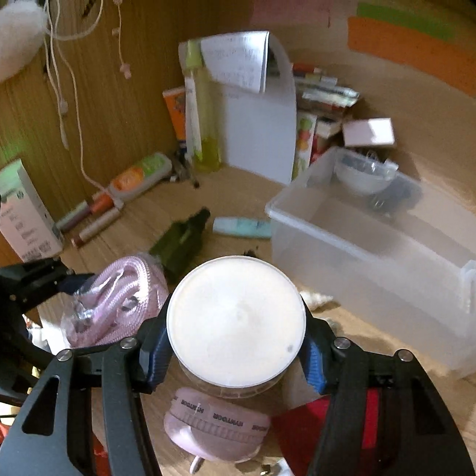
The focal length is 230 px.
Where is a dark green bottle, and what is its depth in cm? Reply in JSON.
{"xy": [182, 242], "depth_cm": 21.2}
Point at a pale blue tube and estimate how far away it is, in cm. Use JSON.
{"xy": [242, 227], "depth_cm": 24.6}
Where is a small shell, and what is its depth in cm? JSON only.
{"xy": [315, 298], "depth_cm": 18.0}
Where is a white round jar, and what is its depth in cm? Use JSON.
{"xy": [235, 322], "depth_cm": 8.4}
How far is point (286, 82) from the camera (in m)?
0.20
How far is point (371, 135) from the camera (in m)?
0.23
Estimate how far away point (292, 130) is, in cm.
25.1
